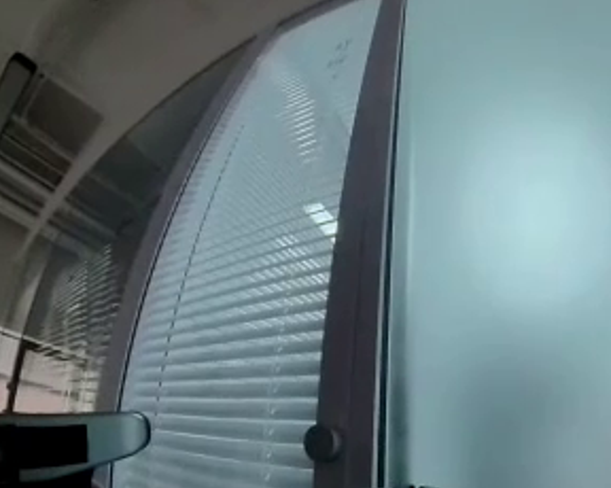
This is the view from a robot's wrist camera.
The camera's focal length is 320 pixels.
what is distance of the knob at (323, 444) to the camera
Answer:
222 mm.
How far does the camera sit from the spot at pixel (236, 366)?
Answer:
351 mm.
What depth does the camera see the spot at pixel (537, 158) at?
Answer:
276 mm.
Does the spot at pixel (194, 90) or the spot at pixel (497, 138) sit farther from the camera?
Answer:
The spot at pixel (194, 90).
